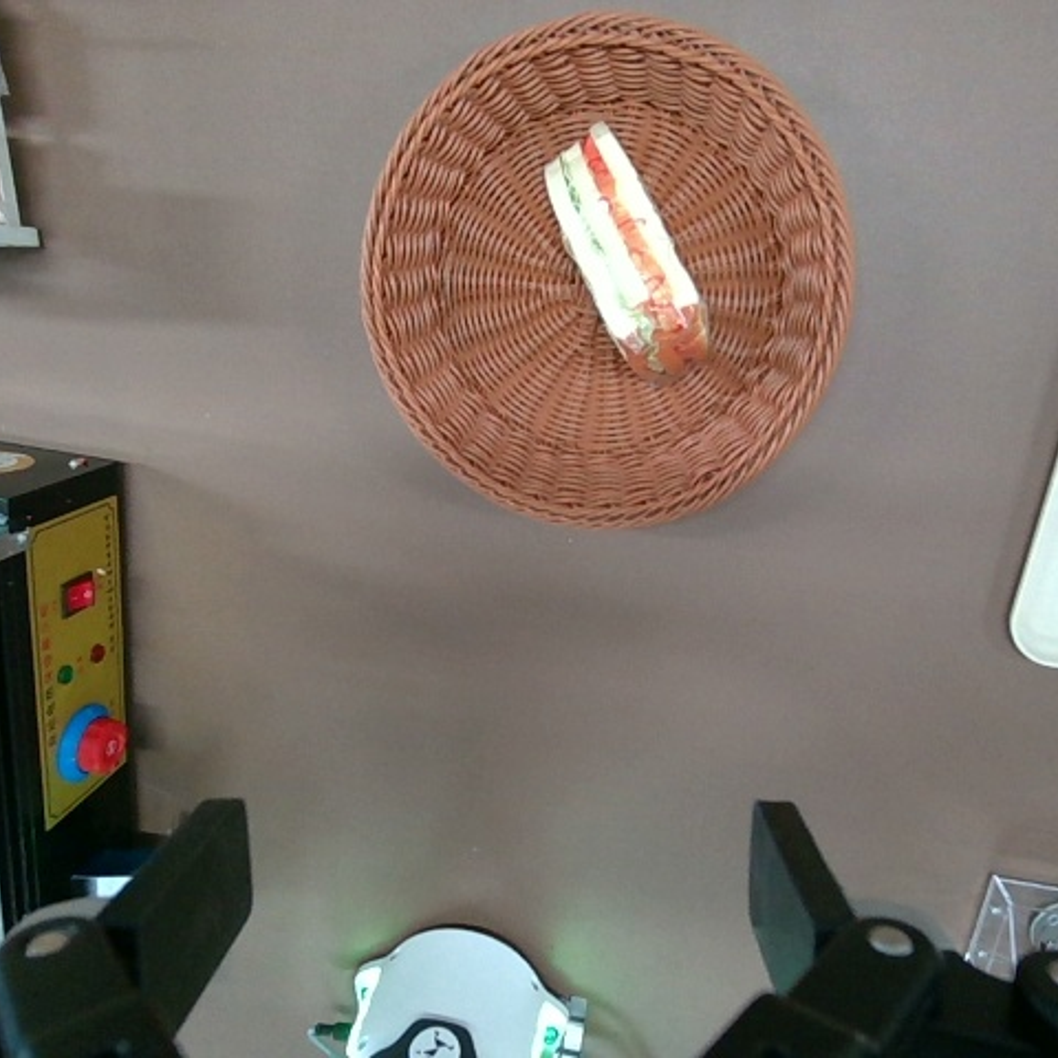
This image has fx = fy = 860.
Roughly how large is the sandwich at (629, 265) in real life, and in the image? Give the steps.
Actual size ≈ 14.6 cm
Edges: (570, 146), (681, 369)
Size in the image = sqrt((681 - 570)^2 + (369 - 146)^2) = 249 px
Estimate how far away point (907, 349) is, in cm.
54.9
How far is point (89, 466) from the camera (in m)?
0.61
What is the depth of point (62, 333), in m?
0.62
